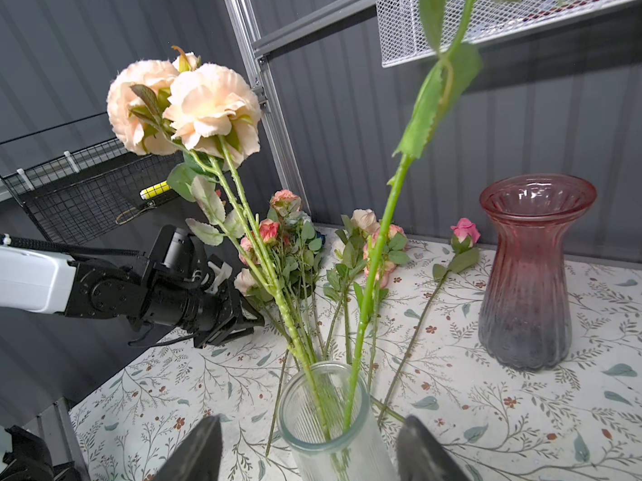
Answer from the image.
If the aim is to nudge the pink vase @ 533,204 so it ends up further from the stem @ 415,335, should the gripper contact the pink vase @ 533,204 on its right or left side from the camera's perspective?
left
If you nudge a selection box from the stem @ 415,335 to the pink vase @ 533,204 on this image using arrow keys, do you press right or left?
right
